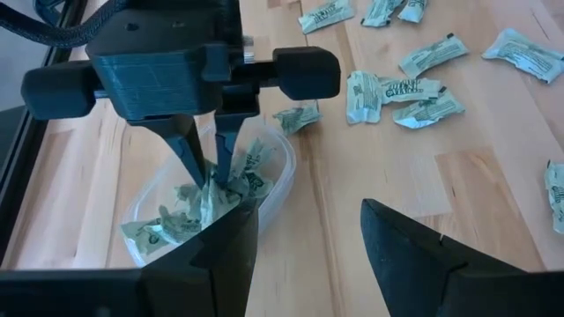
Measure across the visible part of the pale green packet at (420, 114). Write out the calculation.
Real size ≈ 5.1 cm
Edge pixels: (399, 124), (455, 99)
Apparent size = √((455 − 399)² + (124 − 99)²) = 61 px
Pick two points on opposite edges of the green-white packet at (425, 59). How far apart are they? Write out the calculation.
Real size ≈ 5.9 cm
Edge pixels: (403, 71), (461, 42)
Apparent size = √((461 − 403)² + (71 − 42)²) = 65 px
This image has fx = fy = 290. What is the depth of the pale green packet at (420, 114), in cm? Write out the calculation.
Depth = focal length × real size ÷ apparent size = 290 × 5.1 ÷ 61 = 24.2 cm
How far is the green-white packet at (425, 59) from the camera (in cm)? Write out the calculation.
Depth = focal length × real size ÷ apparent size = 290 × 5.9 ÷ 65 = 26.3 cm
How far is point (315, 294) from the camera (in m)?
0.215
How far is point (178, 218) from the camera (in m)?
0.224
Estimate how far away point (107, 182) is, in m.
0.311
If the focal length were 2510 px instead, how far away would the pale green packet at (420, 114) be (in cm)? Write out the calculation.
Depth = focal length × real size ÷ apparent size = 2510 × 5.1 ÷ 61 = 209.9 cm
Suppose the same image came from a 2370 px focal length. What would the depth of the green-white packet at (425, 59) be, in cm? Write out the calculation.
Depth = focal length × real size ÷ apparent size = 2370 × 5.9 ÷ 65 = 215.1 cm
